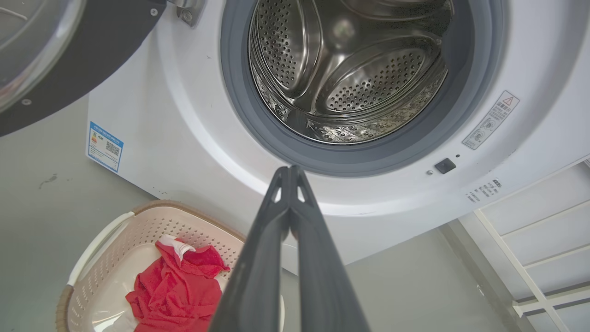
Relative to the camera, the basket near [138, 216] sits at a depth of 366 mm.
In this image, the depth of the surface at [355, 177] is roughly 394 mm.
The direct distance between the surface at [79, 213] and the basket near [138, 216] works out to 184 mm.
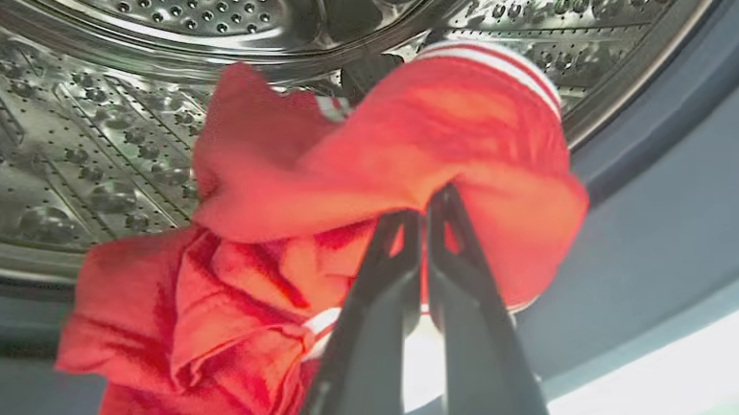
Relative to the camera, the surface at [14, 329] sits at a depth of 168 mm.
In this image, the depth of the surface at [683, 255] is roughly 162 mm.
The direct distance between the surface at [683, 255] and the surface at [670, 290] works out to 14 mm.
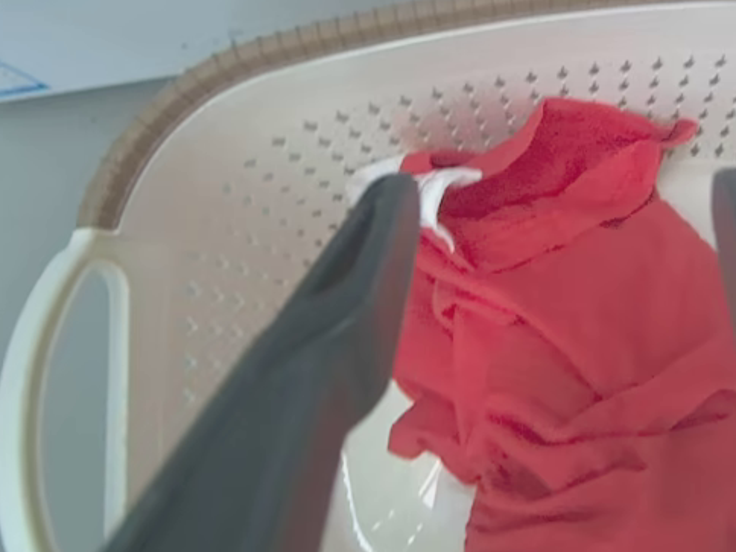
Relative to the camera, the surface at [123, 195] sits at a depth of 275 mm.
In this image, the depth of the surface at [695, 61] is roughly 268 mm.
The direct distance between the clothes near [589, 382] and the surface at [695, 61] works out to 133 mm.
